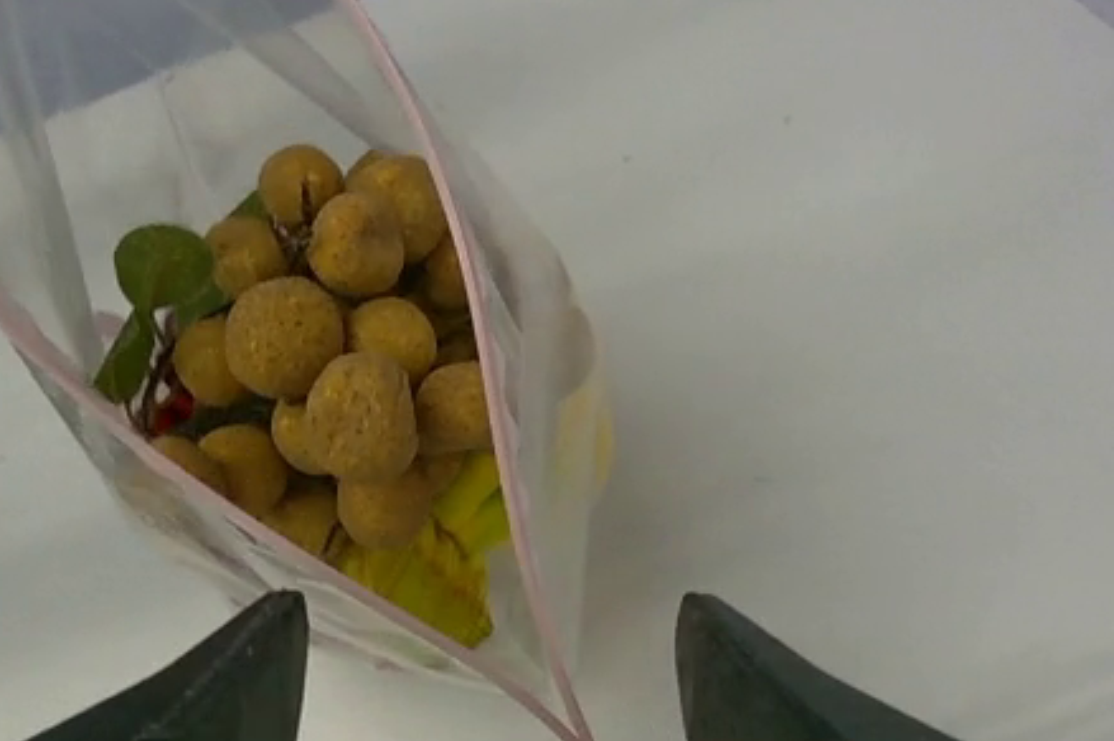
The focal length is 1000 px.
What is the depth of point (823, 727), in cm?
9.3
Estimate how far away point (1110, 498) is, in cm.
41.0
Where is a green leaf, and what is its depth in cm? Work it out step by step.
Pixel: (166, 260)
Edges: (148, 226), (179, 301)
Size in the image = sqrt((179 - 148)^2 + (301 - 226)^2) = 81 px
Actual size ≈ 2.2 cm
Depth = focal length * actual size / size in the image = 1000 * 2.2 / 81 = 27.2 cm
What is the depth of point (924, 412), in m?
0.445
